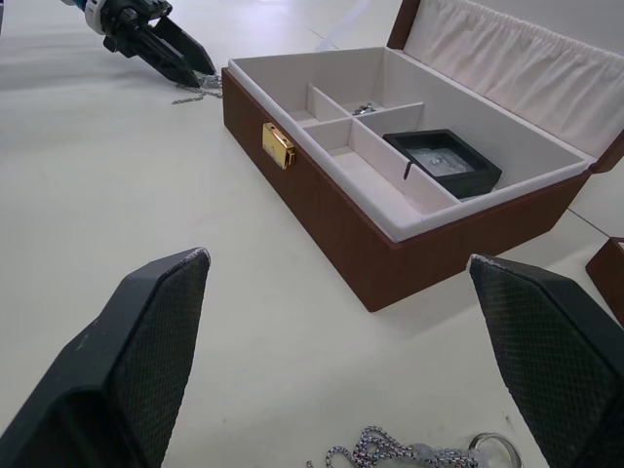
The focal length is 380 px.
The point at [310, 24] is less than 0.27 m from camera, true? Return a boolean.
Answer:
false
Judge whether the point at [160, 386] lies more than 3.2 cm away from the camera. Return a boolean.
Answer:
true
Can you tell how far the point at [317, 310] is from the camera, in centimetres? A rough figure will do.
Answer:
21 cm
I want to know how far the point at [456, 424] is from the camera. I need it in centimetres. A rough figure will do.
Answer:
17 cm
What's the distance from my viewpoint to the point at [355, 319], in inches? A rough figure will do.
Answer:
8 in
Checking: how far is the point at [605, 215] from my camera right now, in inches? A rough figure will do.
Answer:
12 in
